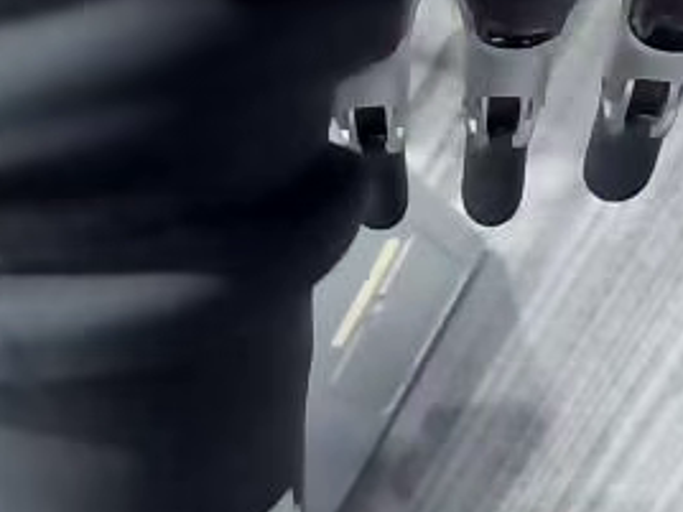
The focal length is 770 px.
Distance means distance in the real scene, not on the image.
Any idea how far pixel (x=477, y=291) is from pixel (x=398, y=243)? -> My estimate is 0.134 m.
How far does the camera sit from pixel (x=398, y=243)? -> The camera is 0.576 m from pixel (x=398, y=243).
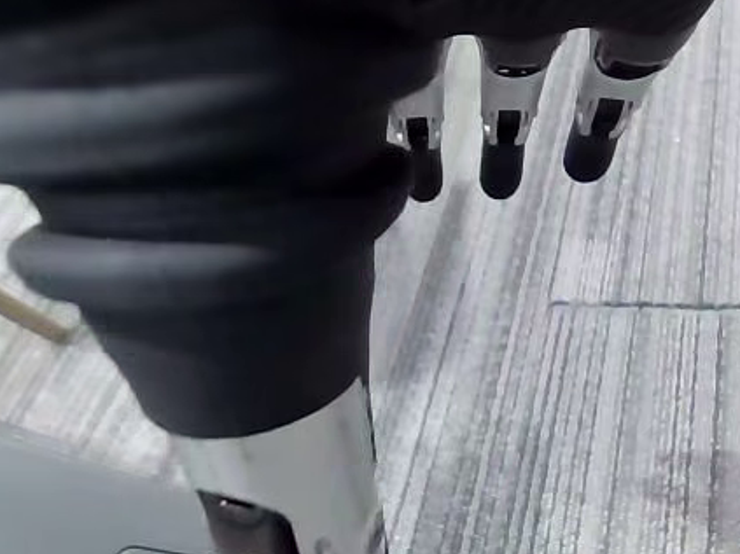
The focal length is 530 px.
Any idea how far pixel (x=635, y=395) is from pixel (x=460, y=194)? -> My estimate is 0.228 m.
How far does the camera sit from pixel (x=649, y=268)? -> The camera is 0.324 m from pixel (x=649, y=268).
